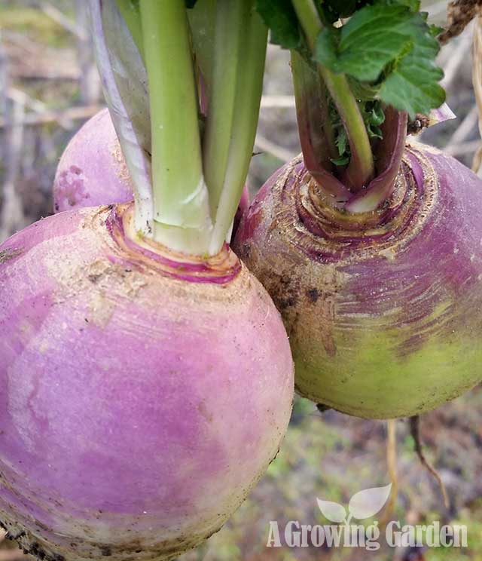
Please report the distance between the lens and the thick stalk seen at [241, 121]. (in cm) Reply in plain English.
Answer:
That's 34.9 cm.
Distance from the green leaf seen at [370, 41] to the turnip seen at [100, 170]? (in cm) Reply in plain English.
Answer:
It's about 15.2 cm.
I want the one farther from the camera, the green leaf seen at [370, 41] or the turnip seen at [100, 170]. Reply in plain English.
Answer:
the turnip
